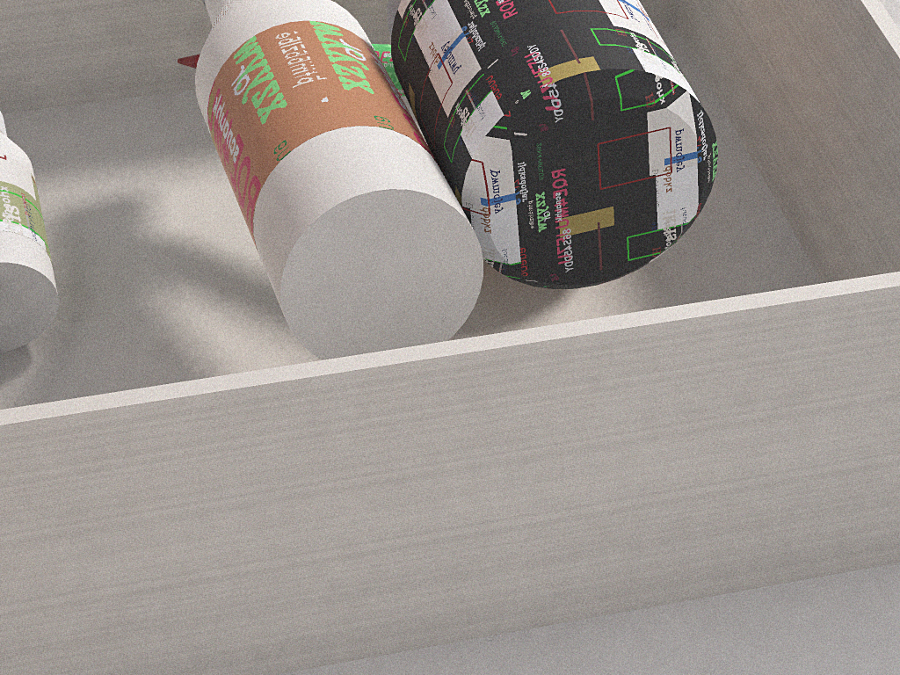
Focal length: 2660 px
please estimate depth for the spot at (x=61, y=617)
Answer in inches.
30.2
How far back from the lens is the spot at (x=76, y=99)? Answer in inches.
39.8
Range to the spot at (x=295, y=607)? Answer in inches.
31.1
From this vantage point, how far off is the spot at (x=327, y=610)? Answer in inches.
31.3
